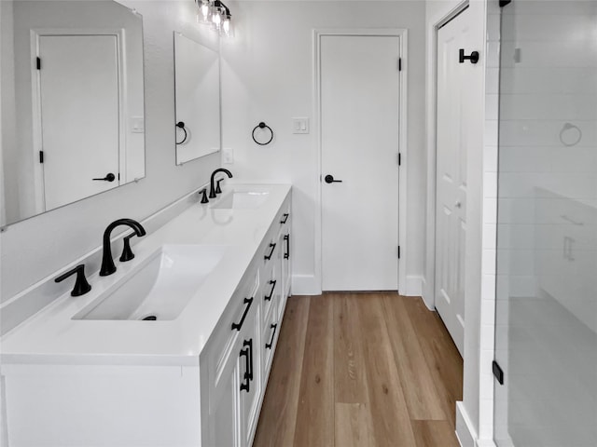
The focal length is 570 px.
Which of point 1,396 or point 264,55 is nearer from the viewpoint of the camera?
point 1,396

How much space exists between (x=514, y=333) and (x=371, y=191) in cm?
245

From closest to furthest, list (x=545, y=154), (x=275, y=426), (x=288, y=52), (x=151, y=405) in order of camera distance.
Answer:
(x=151, y=405)
(x=545, y=154)
(x=275, y=426)
(x=288, y=52)

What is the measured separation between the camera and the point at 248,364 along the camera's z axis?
211cm

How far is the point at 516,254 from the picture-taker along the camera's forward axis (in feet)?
6.64

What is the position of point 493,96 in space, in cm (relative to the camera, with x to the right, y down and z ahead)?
(73, -48, 214)

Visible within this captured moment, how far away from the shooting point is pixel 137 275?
2.05 metres

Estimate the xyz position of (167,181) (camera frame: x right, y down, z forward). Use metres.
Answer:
(-0.68, -0.22, 2.96)

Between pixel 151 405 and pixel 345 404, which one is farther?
pixel 345 404

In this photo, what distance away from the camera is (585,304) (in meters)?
1.50

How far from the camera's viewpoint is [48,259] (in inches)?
68.0

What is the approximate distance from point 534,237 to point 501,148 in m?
0.42

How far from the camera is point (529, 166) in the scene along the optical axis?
6.18 feet

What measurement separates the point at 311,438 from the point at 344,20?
9.83ft

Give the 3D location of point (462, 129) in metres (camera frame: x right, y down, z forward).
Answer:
(0.94, -0.54, 3.30)

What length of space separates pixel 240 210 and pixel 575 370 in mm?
1949

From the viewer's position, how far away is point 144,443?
136cm

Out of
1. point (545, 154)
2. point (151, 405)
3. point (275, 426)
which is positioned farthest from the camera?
point (275, 426)

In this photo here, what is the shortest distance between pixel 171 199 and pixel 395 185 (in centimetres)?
198

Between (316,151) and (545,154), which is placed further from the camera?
(316,151)

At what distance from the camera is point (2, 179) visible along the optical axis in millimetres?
1458

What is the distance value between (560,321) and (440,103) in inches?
97.5

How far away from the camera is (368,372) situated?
3.17 meters
